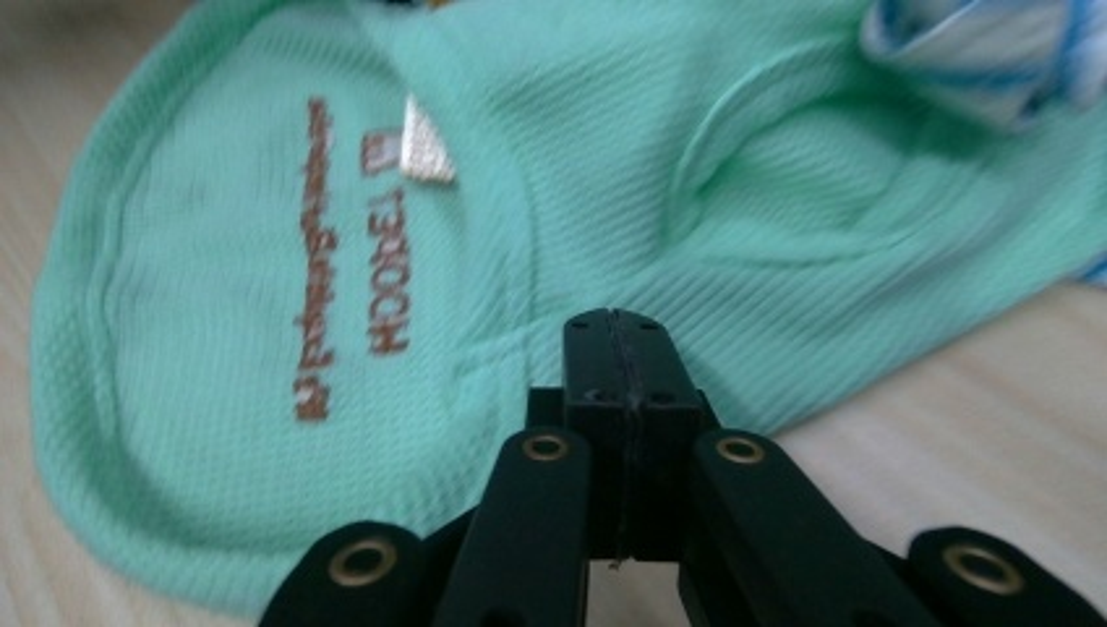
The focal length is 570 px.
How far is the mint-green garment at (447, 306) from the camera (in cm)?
12.1
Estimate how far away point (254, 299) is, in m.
0.130
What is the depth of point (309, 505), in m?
0.096
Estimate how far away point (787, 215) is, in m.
0.120
